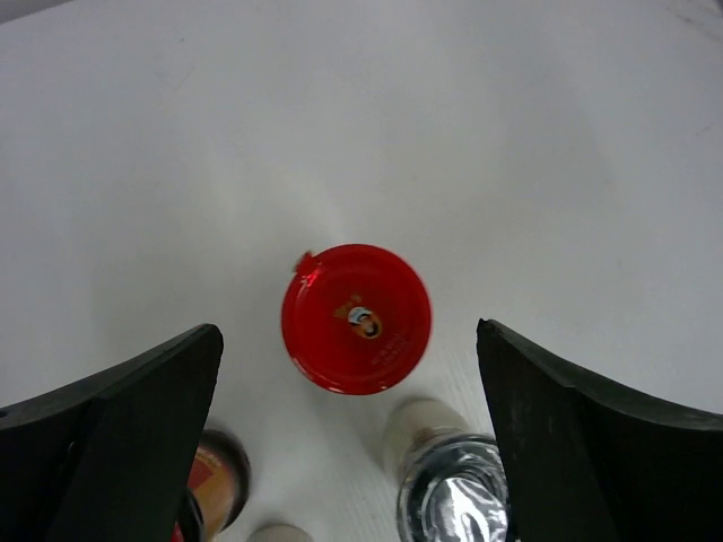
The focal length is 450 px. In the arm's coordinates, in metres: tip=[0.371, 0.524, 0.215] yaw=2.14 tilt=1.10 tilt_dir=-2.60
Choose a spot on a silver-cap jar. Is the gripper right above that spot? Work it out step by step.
Silver-cap jar: pixel (445, 468)
Spot straight below the gripper: (347, 341)
Error right in the picture ~ 0.041 m
Error up in the picture ~ -0.053 m
Picture right, in the arm's axes = (cos(yaw), sin(yaw)) = (cos(2.14), sin(2.14)) = (-0.539, 0.842)
Picture up, in the arm's axes = (-sin(yaw), cos(yaw)) = (-0.842, -0.539)
Move = error right * picture right + error up * picture up = 0.041 * (-0.539, 0.842) + (-0.053) * (-0.842, -0.539) = (0.023, 0.063) m
New position = tip + move = (0.371, 0.524) + (0.023, 0.063) = (0.394, 0.587) m
Length of the move = sqrt(0.023**2 + 0.063**2) = 0.067 m
Lined up (within 0.02 m)? 0.067 >= 0.02, so no
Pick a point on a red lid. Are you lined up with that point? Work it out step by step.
Red lid: pixel (357, 311)
Spot straight below the gripper: (347, 341)
Error right in the picture ~ 0.004 m
Error up in the picture ~ 0.013 m
Picture right, in the arm's axes = (cos(yaw), sin(yaw)) = (cos(2.14), sin(2.14)) = (-0.539, 0.842)
Picture up, in the arm's axes = (-sin(yaw), cos(yaw)) = (-0.842, -0.539)
Move = error right * picture right + error up * picture up = 0.004 * (-0.539, 0.842) + 0.013 * (-0.842, -0.539) = (-0.013, -0.004) m
New position = tip + move = (0.371, 0.524) + (-0.013, -0.004) = (0.358, 0.520) m
Length of the move = sqrt((-0.013)**2 + (-0.004)**2) = 0.014 m
Lined up (within 0.02 m)? 0.014 < 0.02, so yes
